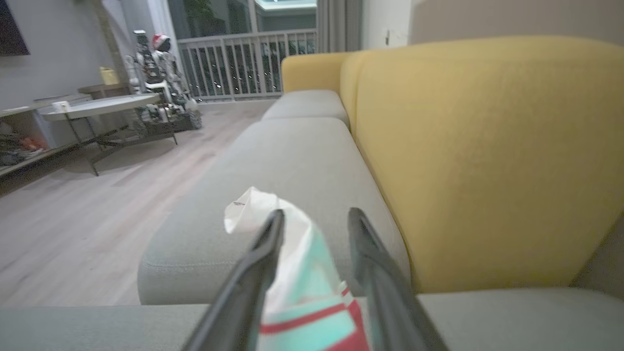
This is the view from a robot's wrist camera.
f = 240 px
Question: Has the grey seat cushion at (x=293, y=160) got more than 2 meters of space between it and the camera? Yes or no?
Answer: No.

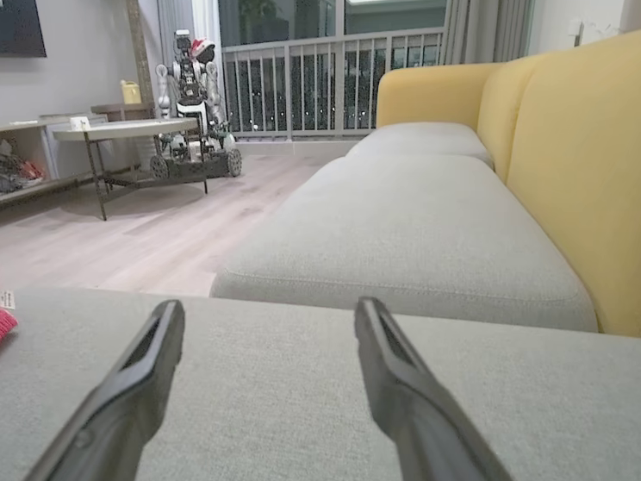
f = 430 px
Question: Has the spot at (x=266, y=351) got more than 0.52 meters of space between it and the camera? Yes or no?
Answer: No.

